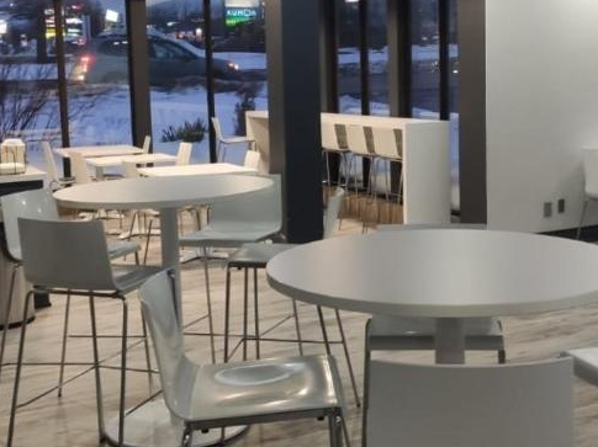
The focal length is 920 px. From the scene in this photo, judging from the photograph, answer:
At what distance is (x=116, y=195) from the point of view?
350 cm

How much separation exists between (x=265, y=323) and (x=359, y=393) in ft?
4.46

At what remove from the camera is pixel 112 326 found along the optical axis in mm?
5283

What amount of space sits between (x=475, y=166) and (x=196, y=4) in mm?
5613

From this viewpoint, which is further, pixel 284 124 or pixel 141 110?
pixel 141 110

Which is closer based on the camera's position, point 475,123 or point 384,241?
point 384,241

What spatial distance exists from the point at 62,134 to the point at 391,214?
13.7ft

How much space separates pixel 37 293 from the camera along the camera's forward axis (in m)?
5.53

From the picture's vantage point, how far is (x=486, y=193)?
6731mm

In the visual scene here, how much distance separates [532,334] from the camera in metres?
4.82

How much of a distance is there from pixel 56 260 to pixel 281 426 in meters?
1.18

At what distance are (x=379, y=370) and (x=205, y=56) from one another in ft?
32.9

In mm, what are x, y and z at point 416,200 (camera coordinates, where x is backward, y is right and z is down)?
(-7184, 928, -186)

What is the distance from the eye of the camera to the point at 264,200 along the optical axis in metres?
4.28

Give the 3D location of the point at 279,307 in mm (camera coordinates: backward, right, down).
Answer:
(-5635, -113, 504)

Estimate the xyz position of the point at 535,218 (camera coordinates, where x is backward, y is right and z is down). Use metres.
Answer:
(-6.96, 1.83, -0.04)

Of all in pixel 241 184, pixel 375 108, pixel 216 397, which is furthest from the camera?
pixel 375 108

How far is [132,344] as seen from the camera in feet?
16.2

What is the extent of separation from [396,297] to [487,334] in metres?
0.80

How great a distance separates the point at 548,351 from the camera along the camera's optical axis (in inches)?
177

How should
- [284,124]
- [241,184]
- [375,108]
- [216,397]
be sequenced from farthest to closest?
1. [375,108]
2. [284,124]
3. [241,184]
4. [216,397]

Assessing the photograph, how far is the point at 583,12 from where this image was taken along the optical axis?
689 centimetres

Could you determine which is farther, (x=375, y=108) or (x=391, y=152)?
(x=375, y=108)
